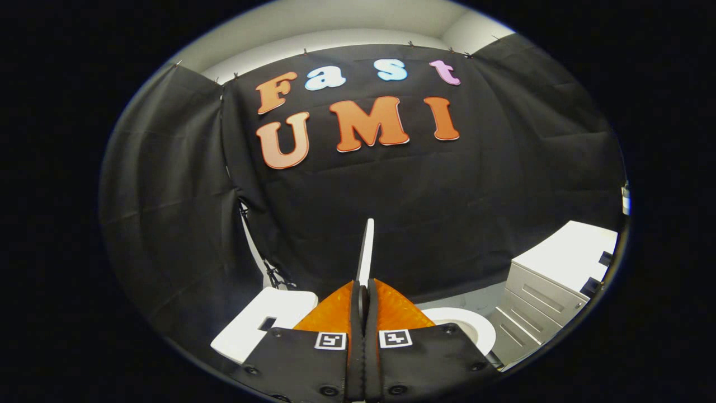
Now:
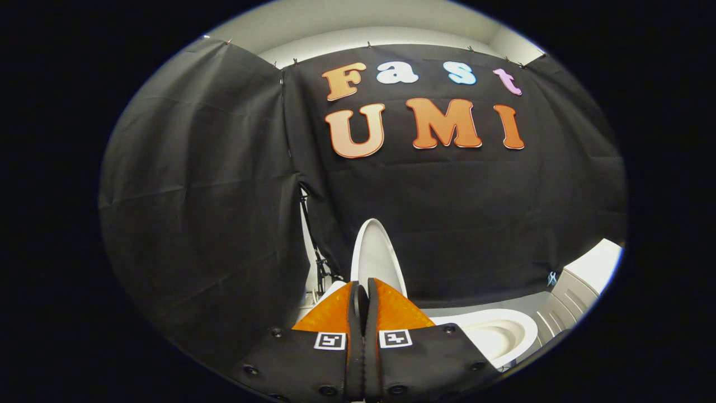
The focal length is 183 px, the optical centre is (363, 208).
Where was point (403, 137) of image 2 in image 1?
[328, 142]
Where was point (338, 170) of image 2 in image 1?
[272, 182]
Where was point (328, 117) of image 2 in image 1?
[258, 131]
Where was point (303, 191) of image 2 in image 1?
[243, 205]
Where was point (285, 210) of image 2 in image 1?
[227, 225]
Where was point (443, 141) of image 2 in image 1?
[367, 142]
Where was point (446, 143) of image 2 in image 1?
[371, 143]
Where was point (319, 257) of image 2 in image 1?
[268, 267]
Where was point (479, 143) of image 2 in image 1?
[406, 139]
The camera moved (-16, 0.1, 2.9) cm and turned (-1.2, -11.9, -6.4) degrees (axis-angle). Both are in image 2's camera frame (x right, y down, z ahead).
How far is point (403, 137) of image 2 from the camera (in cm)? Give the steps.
Same point in image 1: (328, 142)
Lens distortion: too large to triangulate
Estimated depth ≈ 86.4 cm
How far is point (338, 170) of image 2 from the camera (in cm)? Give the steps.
Same point in image 1: (272, 182)
Lens distortion: too large to triangulate
Estimated depth ≈ 102.3 cm
